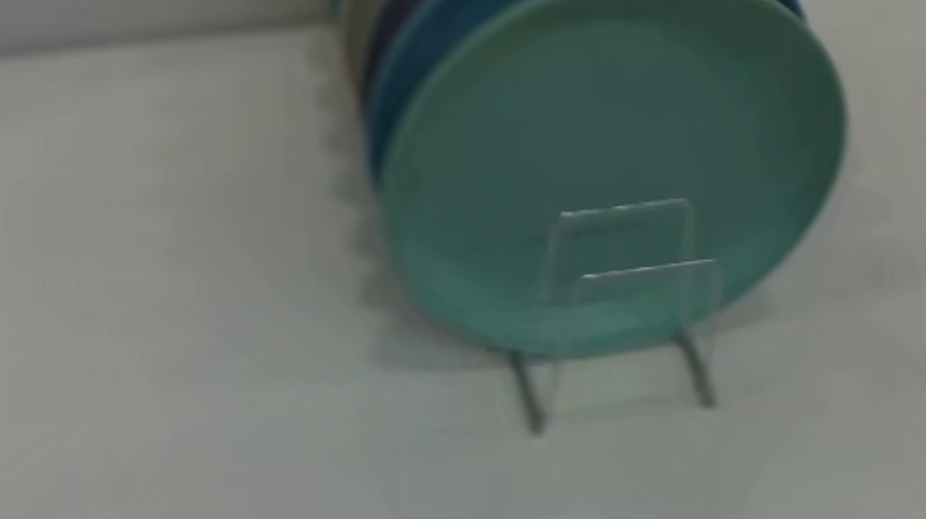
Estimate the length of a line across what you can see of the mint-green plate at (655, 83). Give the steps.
Physical size ≈ 19.5 cm
Opposite edges: (409, 286), (813, 37)
Size in pixels = √((813 - 409)² + (286 - 37)²) = 475 px
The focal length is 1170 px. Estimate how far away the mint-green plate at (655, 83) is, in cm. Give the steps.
Depth = focal length · physical size / size in pixels = 1170 · 19.5 / 475 = 48.0 cm
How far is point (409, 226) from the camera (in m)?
0.494
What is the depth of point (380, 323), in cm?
57.1
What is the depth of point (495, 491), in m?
0.521
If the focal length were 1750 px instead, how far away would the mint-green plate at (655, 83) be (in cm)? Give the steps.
Depth = focal length · physical size / size in pixels = 1750 · 19.5 / 475 = 71.8 cm
